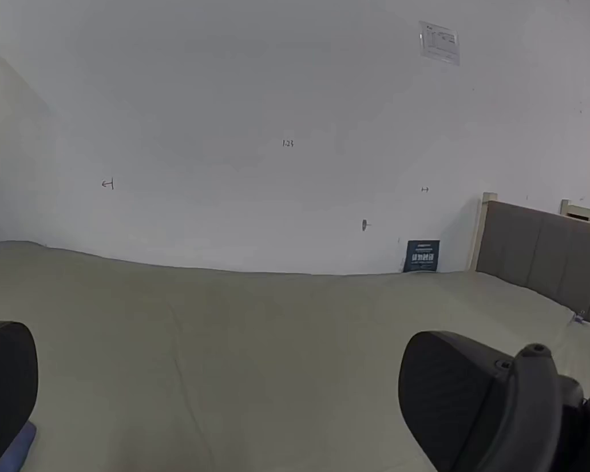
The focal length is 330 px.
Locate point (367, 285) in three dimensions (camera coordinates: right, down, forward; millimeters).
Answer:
(258, 177, 1150)

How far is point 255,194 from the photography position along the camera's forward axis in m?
1.143

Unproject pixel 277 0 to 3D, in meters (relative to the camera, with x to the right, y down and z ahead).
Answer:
(-0.026, -0.859, 0.983)

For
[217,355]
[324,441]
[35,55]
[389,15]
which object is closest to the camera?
[324,441]

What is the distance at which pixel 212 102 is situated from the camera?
102.7cm

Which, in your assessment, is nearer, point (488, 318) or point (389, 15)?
point (488, 318)

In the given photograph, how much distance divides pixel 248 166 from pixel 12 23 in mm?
1157

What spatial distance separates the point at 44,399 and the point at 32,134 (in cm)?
101.3

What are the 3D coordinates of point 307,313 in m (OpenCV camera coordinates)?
(0.039, 0.213, 0.892)

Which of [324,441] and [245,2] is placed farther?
[245,2]

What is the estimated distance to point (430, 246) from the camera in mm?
1383

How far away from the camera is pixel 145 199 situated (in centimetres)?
105.5

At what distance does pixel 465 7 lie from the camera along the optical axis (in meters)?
1.168

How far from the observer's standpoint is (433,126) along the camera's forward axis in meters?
1.256

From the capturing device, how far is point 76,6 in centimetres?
79.8

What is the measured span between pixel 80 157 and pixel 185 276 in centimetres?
58.0

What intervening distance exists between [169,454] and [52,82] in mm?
1226

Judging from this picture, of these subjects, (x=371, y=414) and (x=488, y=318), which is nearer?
(x=371, y=414)

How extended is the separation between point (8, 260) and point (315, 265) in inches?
43.41

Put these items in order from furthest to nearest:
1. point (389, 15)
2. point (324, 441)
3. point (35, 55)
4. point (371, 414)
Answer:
point (389, 15) → point (35, 55) → point (371, 414) → point (324, 441)

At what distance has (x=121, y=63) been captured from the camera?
910 mm

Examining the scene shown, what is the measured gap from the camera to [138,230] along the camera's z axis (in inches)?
42.35

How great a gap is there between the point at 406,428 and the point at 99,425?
479 mm
